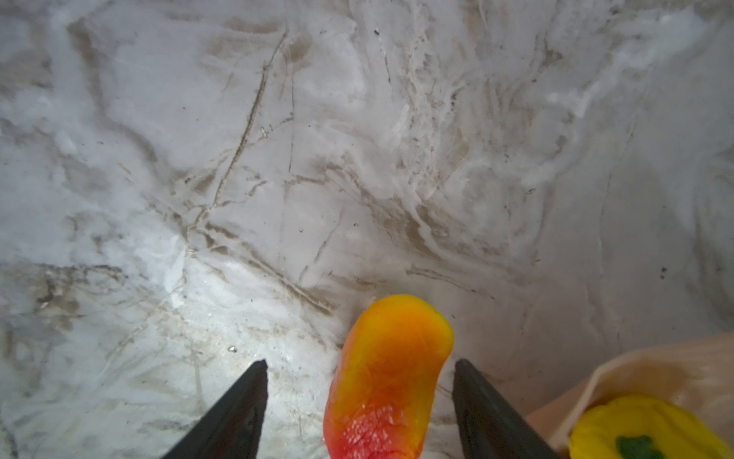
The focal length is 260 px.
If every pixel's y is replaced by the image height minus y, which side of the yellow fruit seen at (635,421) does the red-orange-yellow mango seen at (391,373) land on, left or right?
left
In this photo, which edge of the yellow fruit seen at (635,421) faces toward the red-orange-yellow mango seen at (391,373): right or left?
left
